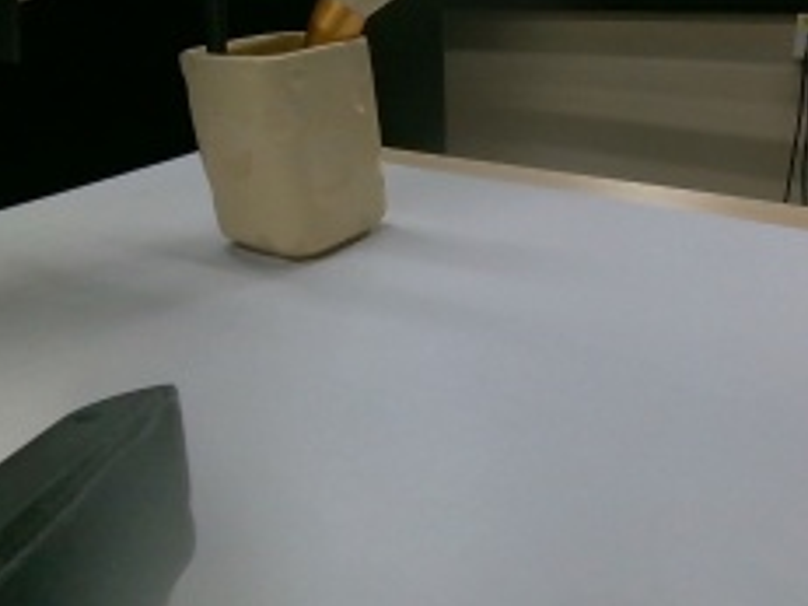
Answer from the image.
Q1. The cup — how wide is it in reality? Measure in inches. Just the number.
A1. 3.8

